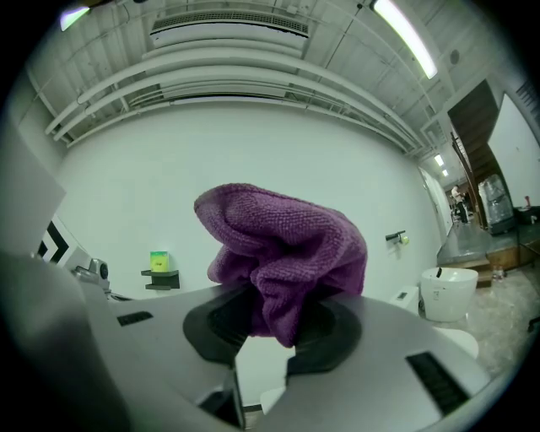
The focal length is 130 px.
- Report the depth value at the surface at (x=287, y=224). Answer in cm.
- 7.0cm
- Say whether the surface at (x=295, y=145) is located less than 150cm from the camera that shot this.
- Yes
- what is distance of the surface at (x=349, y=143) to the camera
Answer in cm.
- 125.2cm
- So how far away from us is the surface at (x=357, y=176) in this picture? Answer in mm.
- 1083mm
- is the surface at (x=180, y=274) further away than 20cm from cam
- Yes
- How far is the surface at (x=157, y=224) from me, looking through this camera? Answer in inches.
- 22.9in
